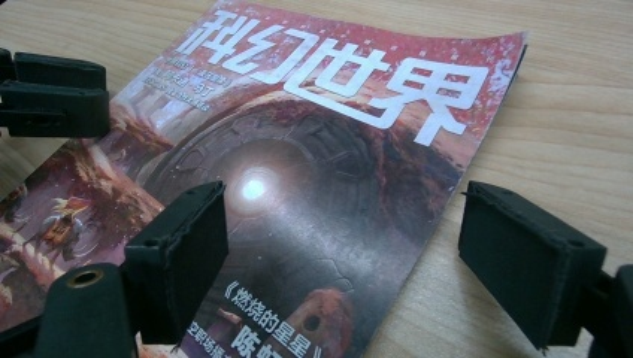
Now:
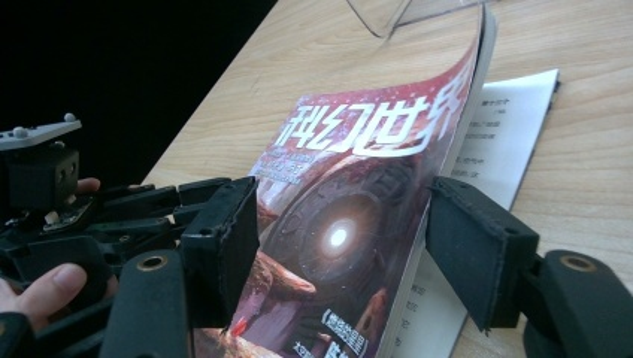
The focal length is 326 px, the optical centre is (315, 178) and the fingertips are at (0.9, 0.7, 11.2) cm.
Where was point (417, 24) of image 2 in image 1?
out of view
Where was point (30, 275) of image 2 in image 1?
out of view
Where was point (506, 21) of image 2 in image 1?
out of view
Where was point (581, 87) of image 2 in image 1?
[536, 91]
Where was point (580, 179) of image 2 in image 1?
[519, 187]
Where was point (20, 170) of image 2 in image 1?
out of view
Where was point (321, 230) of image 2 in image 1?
[230, 175]
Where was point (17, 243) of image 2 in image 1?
out of view
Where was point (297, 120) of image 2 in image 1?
[214, 26]
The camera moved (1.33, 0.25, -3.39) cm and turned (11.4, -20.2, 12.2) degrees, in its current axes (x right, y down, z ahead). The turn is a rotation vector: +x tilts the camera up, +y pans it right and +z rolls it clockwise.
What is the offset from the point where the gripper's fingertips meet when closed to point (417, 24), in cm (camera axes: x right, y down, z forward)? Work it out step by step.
Match in image 1: out of view, so can't triangulate
Depth ≈ 24.1 cm
Right of the camera = (x − centre x) × depth / focal length = (417 − 315) × 24.1 / 326 = 7.5 cm
Down from the camera = (y − centre y) × depth / focal length = (24 − 178) × 24.1 / 326 = -11.4 cm
From the fingertips = (right, down, depth) − fingertips = (7.5, -11.4, 24.1) − (0.9, 0.7, 11.2) = (6.6, -12.1, 12.9) cm
If I closed now, would that point be between the fingertips? no
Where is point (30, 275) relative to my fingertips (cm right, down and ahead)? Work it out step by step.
Match in image 1: out of view, so can't triangulate
Depth ≈ 18.0 cm
Right of the camera ≈ -15.9 cm
Down from the camera ≈ 5.4 cm
From the fingertips = (right, down, depth) − fingertips = (-15.9, 5.4, 18.0) − (0.9, 0.7, 11.2) = (-16.8, 4.7, 6.8) cm
If I closed now, would that point be between the fingertips? no
